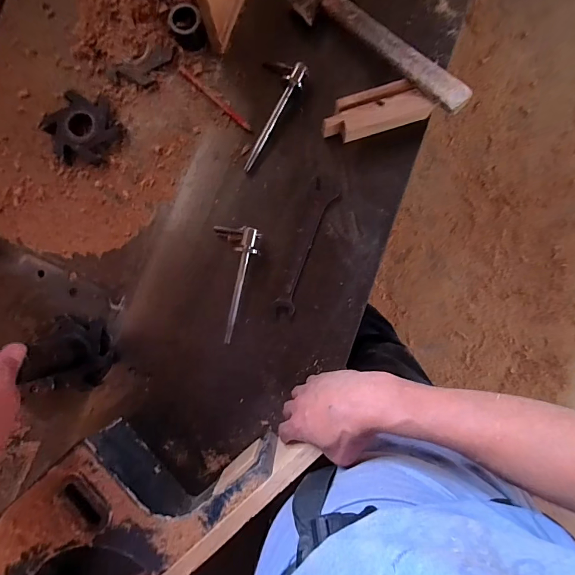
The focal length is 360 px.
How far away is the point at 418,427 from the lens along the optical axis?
1.089 feet

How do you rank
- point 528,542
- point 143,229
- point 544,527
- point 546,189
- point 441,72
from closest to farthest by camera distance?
point 528,542, point 544,527, point 441,72, point 143,229, point 546,189

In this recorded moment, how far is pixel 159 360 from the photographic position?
54.7 centimetres

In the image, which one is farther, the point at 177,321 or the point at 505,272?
the point at 505,272

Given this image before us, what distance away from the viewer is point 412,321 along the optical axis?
4.361ft

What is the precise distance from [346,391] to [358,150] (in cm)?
36.2

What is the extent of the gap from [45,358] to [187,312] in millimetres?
185

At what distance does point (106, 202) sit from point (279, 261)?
280 mm

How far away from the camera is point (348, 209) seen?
1.772 ft

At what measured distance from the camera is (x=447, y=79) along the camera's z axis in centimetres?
47.6

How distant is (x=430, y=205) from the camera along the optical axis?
1.298m

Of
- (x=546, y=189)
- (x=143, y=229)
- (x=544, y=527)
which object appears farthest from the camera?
(x=546, y=189)

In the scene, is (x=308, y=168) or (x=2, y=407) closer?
(x=2, y=407)

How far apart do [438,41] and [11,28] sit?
66.4 cm

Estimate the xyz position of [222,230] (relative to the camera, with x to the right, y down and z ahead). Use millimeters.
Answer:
(-96, -86, 540)

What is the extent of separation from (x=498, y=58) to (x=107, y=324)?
5.265 ft

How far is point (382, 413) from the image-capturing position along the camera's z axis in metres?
0.346

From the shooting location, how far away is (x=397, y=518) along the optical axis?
26.4 centimetres

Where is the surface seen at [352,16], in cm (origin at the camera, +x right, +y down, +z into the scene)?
(9.2, -38.6, 51.7)

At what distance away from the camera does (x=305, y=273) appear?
0.541 m

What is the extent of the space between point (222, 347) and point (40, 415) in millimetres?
293

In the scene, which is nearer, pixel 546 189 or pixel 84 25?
pixel 84 25

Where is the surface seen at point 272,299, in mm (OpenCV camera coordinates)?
(-22, 18, 535)
